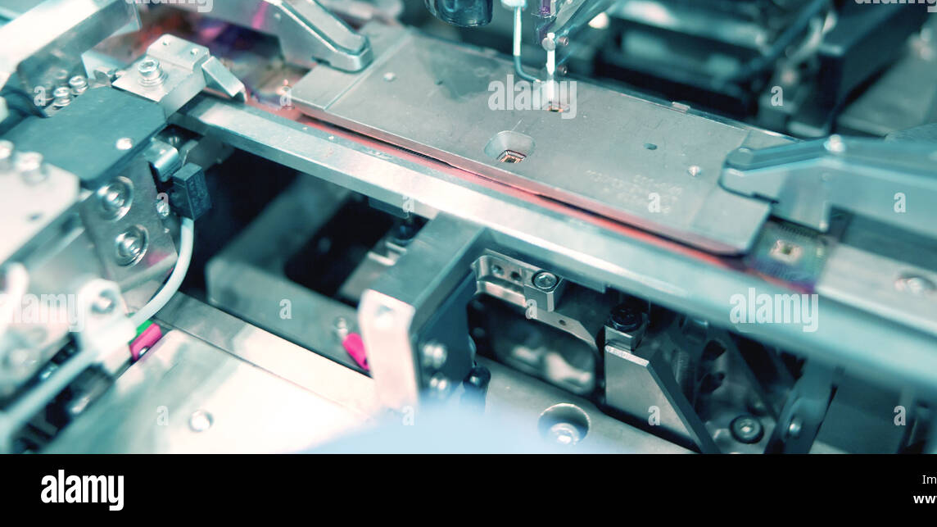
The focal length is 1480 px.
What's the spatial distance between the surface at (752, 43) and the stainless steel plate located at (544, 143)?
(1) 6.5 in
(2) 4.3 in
1
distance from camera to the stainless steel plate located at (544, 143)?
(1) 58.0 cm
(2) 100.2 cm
1
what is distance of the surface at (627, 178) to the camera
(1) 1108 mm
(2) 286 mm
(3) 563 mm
3
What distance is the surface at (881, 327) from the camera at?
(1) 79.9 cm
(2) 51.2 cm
2
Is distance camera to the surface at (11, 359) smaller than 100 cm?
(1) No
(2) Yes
2
